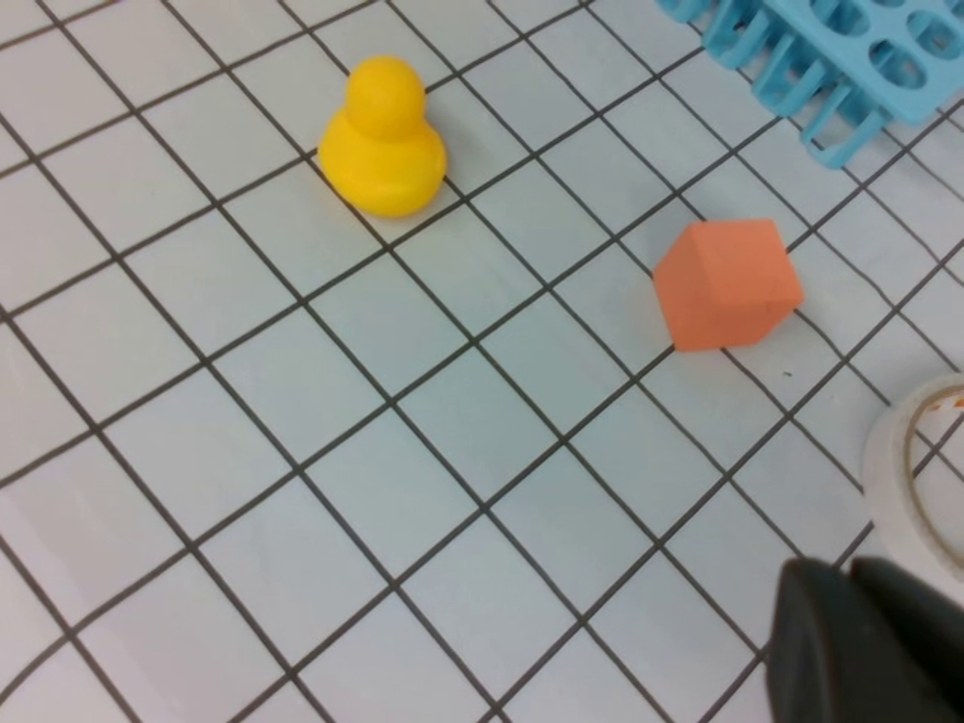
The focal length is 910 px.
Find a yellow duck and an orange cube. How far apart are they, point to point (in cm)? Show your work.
Yellow duck: pixel (383, 139), depth ≈ 33.6 cm
Orange cube: pixel (728, 283), depth ≈ 33.1 cm
Gap in the image plane ≈ 13.7 cm
Depth gap = 33.6 - 33.1 = 0.5 cm
Straight-line distance = √(gap in the image plane² + depth gap²) = √(13.7² + 0.5²) = 13.7 cm
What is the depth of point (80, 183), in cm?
33.2
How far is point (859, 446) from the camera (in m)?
0.360
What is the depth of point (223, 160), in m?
0.351
